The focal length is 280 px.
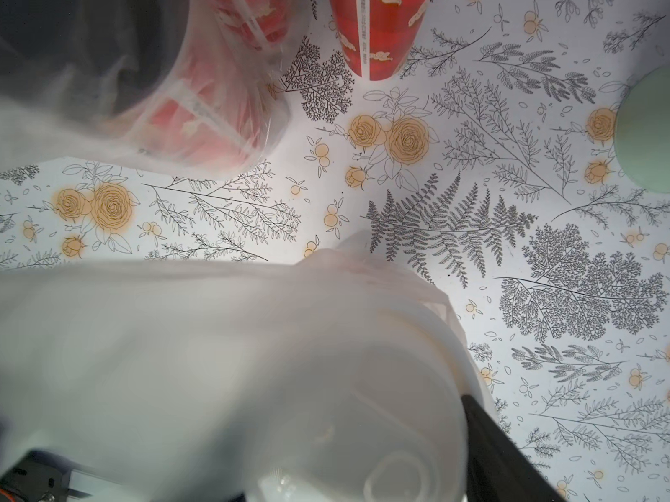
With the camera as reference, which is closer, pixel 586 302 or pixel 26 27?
pixel 26 27

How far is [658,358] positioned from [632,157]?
7.25 inches

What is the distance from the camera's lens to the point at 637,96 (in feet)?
0.728

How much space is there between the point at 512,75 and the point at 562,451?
0.345 m

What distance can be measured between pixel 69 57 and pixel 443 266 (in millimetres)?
263

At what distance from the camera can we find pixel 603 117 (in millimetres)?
239

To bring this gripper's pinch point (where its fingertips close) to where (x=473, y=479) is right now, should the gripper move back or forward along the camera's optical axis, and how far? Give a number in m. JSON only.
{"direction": "back", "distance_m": 0.028}

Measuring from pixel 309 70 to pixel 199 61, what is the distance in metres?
0.166

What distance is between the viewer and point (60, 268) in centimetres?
30.0

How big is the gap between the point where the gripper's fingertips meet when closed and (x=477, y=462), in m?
0.040

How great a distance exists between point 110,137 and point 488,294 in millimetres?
289

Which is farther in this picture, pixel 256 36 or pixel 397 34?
pixel 256 36

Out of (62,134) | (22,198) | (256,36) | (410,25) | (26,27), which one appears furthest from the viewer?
(22,198)

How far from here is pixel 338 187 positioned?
0.883ft

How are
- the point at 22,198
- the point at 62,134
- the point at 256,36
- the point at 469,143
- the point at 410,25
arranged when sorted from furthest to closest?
the point at 22,198 → the point at 469,143 → the point at 256,36 → the point at 410,25 → the point at 62,134

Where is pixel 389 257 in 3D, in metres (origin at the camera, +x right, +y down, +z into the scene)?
(0.054, 0.006, 0.270)

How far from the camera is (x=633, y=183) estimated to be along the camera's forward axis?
241 millimetres

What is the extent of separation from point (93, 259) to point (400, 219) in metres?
0.309

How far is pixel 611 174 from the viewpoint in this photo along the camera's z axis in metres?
0.242

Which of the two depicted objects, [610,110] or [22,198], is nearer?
[610,110]

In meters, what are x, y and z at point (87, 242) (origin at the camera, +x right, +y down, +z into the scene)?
(-0.246, -0.008, 0.299)

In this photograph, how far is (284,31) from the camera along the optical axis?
23.9 cm

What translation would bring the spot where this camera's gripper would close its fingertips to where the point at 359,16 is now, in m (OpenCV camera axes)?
(0.008, -0.183, 0.075)

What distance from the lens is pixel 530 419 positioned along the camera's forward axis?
0.268 m

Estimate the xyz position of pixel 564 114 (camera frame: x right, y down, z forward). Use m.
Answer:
(0.209, -0.116, 0.243)

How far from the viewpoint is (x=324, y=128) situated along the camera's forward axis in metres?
0.266

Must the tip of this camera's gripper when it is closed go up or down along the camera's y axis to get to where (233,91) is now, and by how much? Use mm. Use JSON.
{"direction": "up", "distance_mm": 137}
